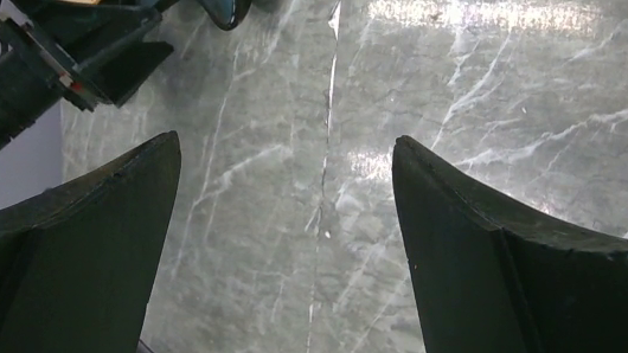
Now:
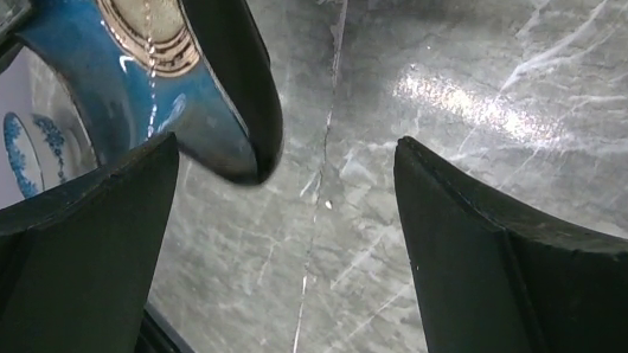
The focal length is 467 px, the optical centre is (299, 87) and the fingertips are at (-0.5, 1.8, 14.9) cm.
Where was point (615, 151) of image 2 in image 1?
[519, 157]
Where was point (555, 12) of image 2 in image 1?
[469, 67]
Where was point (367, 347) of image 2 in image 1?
out of view
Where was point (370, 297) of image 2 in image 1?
[365, 312]
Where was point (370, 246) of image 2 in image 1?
[362, 265]
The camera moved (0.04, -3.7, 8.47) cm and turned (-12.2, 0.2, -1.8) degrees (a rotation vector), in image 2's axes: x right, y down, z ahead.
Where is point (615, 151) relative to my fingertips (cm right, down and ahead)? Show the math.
Match in image 1: (519, 157)
Lens distortion: small
With the camera's turn undone = (519, 157) rotated by (12.2, -0.2, 1.8) degrees = (514, 64)
Disparity in x = 514 - 615 = -101 px
Pixels from centre = 514 - 299 = 215 px
Depth = (focal length * move right - pixels from centre * move ahead) / disparity = (467 * 0.04 - 215 * 8.47) / (-101) = (18.68 - 1821.05) / (-101) = -1802.37 / (-101) = 17.8 cm
Right of the camera ~ 12.2 cm
Down from the camera ~ 2.5 cm
From the fingertips = (right, down, depth) - fingertips = (12.2, 2.5, 17.8) - (-0.5, 1.8, 14.9) = (12.7, 0.7, 2.9) cm
Between the fingers? no
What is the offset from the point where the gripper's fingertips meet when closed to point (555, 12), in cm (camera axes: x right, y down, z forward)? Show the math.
Match in image 1: (469, 67)
Lens distortion: small
With the camera's turn undone = (469, 67) rotated by (12.2, -0.2, 1.8) degrees = (475, -29)
Disparity in x = 475 - 555 = -80 px
Pixels from centre = 475 - 299 = 176 px
Depth = (focal length * move right - pixels from centre * move ahead) / disparity = (467 * 0.04 - 176 * 8.47) / (-80) = (18.68 - 1490.72) / (-80) = -1472.04 / (-80) = 18.4 cm
Right of the camera = (x - centre x) * depth / focal length = (555 - 299) * 18.4 / 467 = 10.1 cm
Down from the camera = (y - centre y) * depth / focal length = (12 - 87) * 18.4 / 467 = -3.0 cm
From the fingertips = (right, down, depth) - fingertips = (10.1, -3.0, 18.4) - (-0.5, 1.8, 14.9) = (10.6, -4.8, 3.5) cm
Between the fingers? no
